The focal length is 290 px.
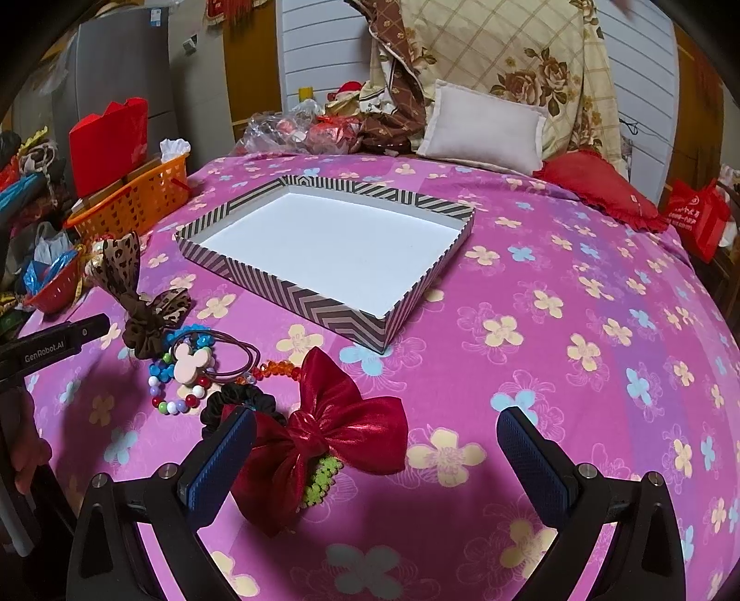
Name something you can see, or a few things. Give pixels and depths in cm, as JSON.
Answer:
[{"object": "pink sheet", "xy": [532, 324], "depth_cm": 23.1}, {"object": "empty striped tray", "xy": [324, 305], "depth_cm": 20.6}]

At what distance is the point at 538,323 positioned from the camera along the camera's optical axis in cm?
23.1

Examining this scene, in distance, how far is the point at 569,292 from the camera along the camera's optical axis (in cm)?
26.3

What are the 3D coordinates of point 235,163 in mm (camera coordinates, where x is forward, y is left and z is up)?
(686, 415, 500)

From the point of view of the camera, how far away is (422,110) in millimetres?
784

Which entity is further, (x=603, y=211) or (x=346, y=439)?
(x=603, y=211)

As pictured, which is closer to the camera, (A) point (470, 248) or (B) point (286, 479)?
(B) point (286, 479)

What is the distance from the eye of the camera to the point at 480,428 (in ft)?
0.550

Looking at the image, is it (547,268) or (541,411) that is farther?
(547,268)

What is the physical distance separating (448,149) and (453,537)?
0.952m

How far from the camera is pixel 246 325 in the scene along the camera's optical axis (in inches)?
9.35

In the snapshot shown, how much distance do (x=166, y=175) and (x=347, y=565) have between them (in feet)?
2.282

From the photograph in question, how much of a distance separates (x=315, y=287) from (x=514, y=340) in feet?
0.614

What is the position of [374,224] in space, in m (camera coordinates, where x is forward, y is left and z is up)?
(0.352, -0.003, 0.134)

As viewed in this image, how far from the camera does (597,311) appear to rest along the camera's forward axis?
0.242 m

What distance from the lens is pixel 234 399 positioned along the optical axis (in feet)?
0.504

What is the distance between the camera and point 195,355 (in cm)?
19.1

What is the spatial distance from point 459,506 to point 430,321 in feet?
0.485
